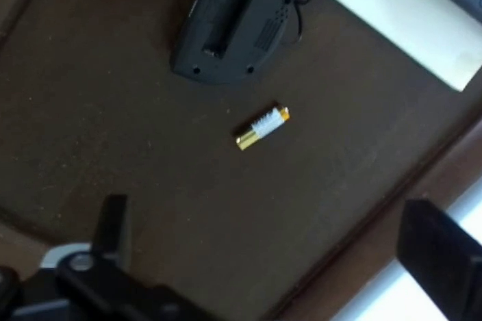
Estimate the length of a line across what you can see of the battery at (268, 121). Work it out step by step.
Real size ≈ 5.0 cm
Endpoints: (237, 143), (287, 109)
Size in the image = √((287 − 237)² + (143 − 109)²) = 60 px
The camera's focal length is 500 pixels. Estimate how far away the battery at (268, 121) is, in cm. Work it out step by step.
Distance = focal length × real size ÷ size in the image = 500 × 5.0 ÷ 60 = 41.7 cm
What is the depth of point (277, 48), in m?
0.398
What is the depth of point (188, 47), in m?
0.347
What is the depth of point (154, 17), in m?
0.378
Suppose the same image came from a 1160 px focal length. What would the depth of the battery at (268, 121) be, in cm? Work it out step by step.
Distance = focal length × real size ÷ size in the image = 1160 × 5.0 ÷ 60 = 96.7 cm
